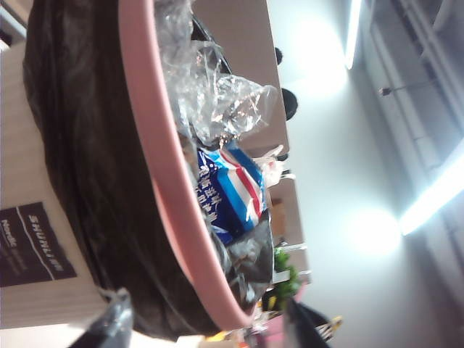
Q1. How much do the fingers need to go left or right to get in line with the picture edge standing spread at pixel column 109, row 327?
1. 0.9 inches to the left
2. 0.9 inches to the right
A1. 1

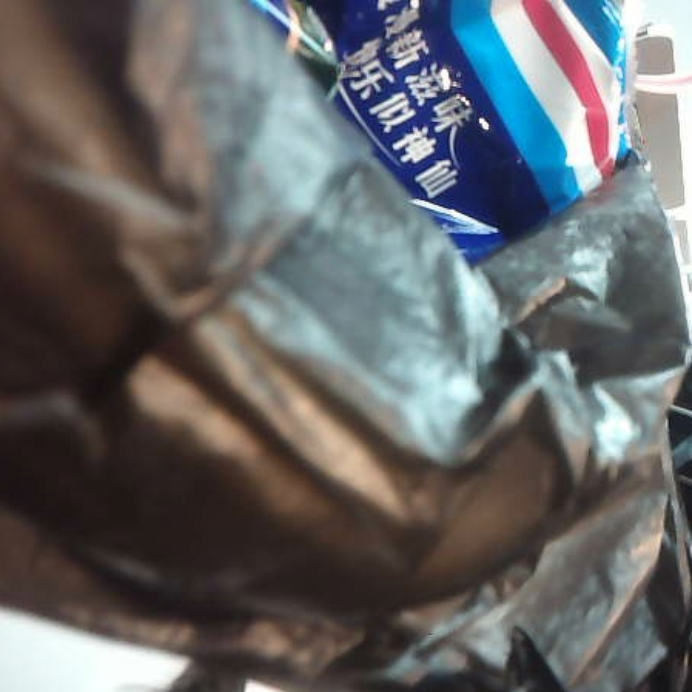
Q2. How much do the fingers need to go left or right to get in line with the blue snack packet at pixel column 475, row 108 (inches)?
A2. 0.6 inches to the right

